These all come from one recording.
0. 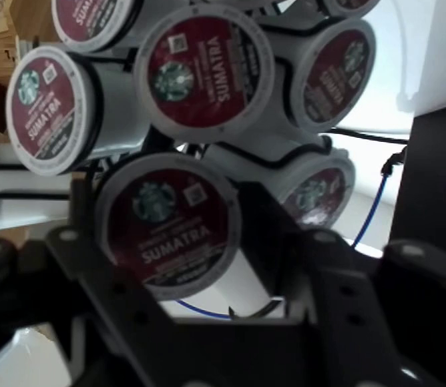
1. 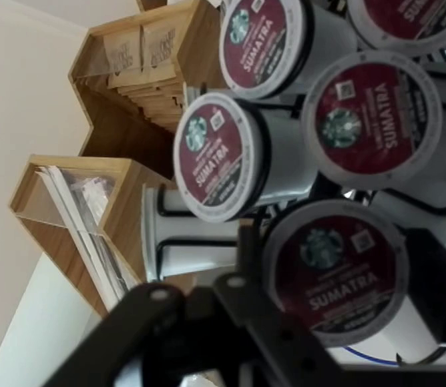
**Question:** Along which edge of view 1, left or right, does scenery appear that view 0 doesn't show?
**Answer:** left

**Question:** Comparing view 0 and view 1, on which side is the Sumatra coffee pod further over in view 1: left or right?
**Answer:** right

